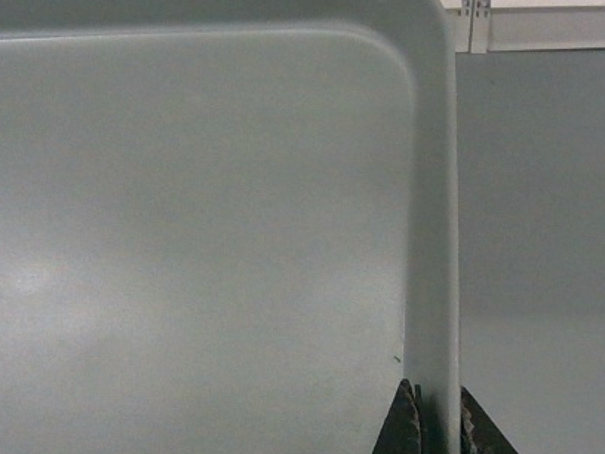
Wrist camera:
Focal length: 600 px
Question: Nearer to camera: the surface at x=490, y=12, or the surface at x=335, y=34?
Answer: the surface at x=335, y=34

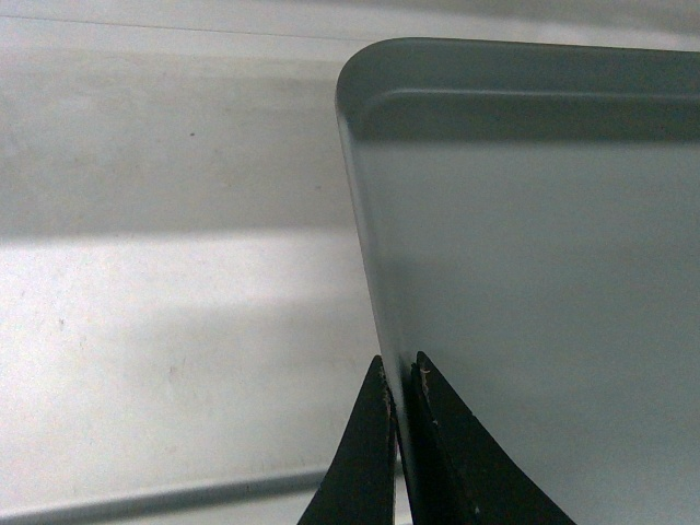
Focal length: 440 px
Question: Nearer to camera: the surface at x=411, y=432, or the surface at x=76, y=429?
Answer: the surface at x=411, y=432

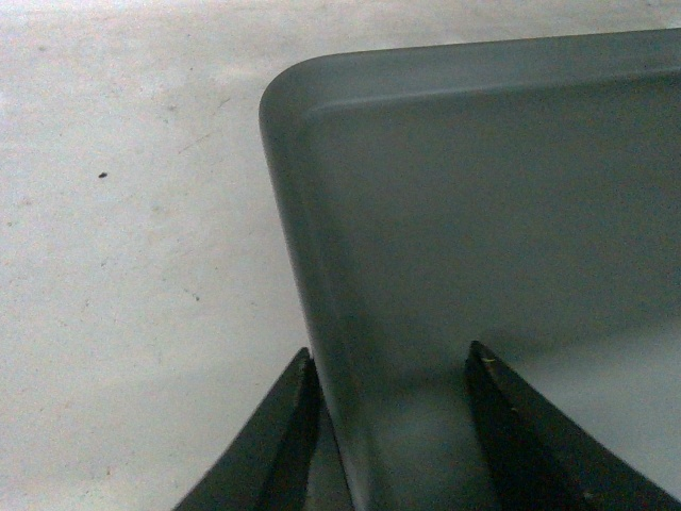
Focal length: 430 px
Question: Nearer to camera: the surface at x=393, y=471, or the surface at x=503, y=106?
Answer: the surface at x=393, y=471

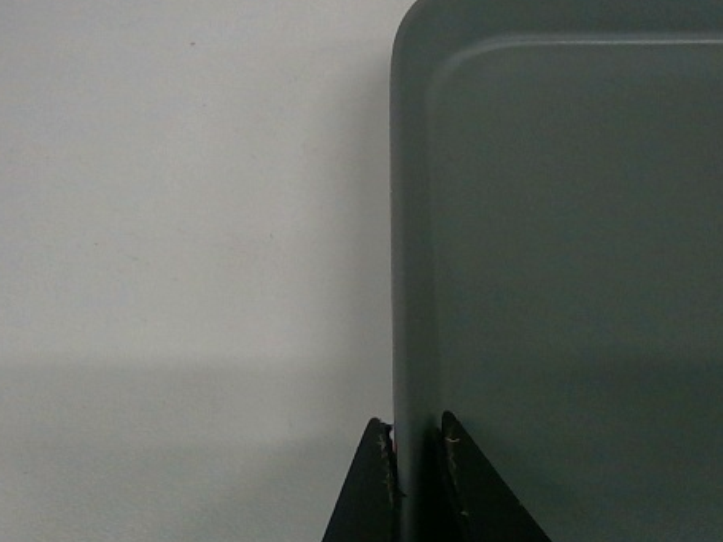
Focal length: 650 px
Question: Nearer to camera: the surface at x=255, y=205, or the surface at x=197, y=61?
Answer: the surface at x=255, y=205

